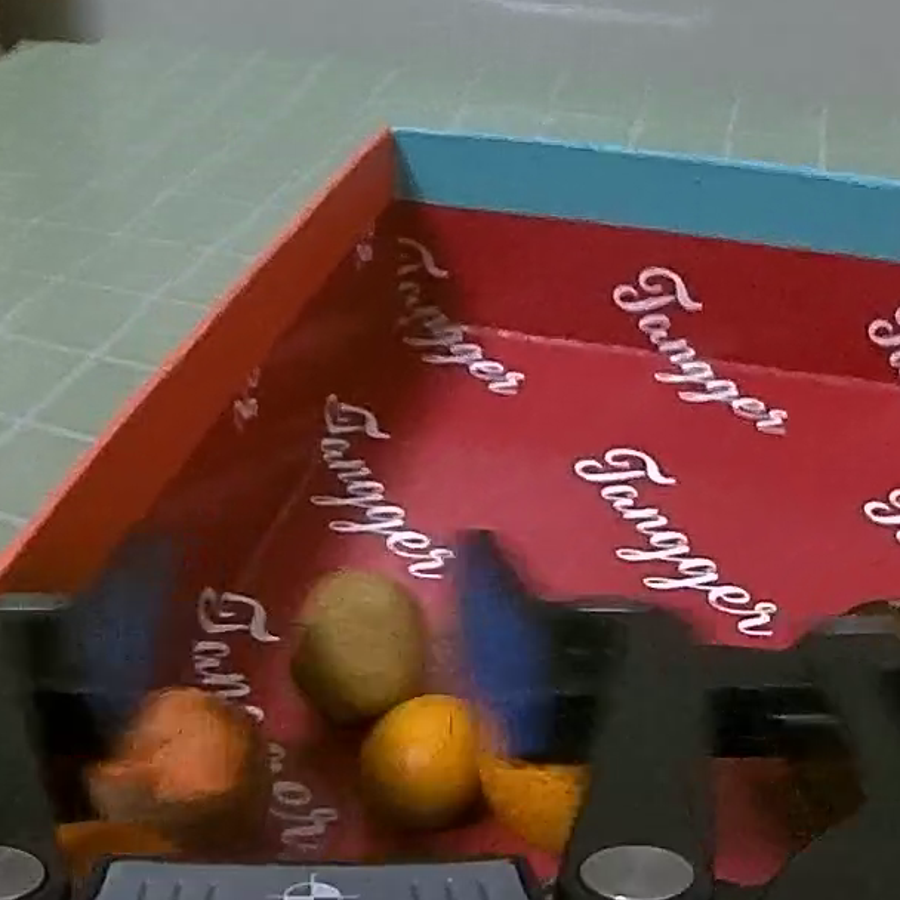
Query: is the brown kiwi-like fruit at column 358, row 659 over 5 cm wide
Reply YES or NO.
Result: NO
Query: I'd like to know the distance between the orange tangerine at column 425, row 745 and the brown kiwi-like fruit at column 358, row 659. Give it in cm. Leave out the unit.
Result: 2.1
